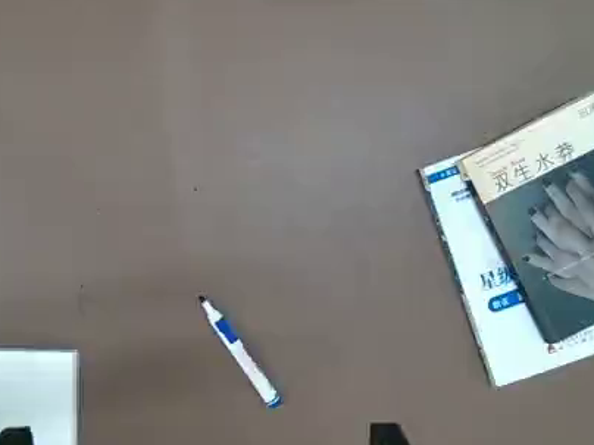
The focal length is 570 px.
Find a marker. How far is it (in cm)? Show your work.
Pixel: (240, 353)
Opposite edges: (201, 297), (276, 406)
Span in the image = sqrt((276 - 201)^2 + (406 - 297)^2) = 132 px
Physical span ≈ 13.6 cm
Distance from the camera = focal length * physical span / span in the image = 570 * 13.6 / 132 = 58.7 cm
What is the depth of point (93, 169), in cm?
59.1
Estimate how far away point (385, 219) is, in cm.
58.9
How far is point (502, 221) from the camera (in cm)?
56.4
